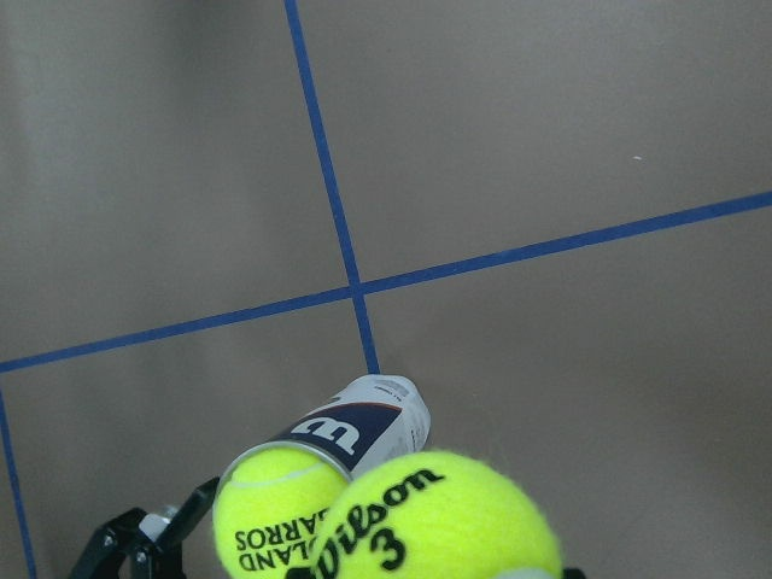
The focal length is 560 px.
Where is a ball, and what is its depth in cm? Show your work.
Position in the image: (432, 513)
Endpoints: (327, 515), (542, 515)
Span in the image = 542 - 327 = 215 px
Actual span ≈ 5.7 cm
Distance from the camera = focal length · actual span / span in the image = 560 · 5.7 / 215 = 14.8 cm
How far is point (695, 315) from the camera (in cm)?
40.6
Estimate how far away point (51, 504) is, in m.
0.563
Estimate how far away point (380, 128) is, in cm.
46.3
